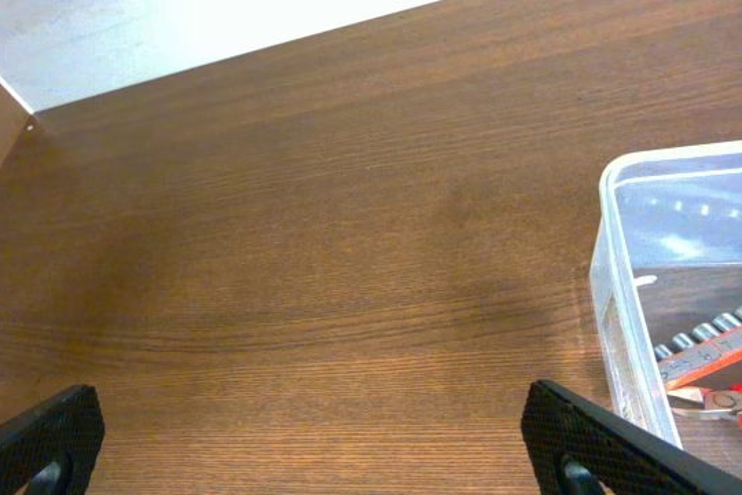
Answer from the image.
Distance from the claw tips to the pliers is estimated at 27.0 centimeters.
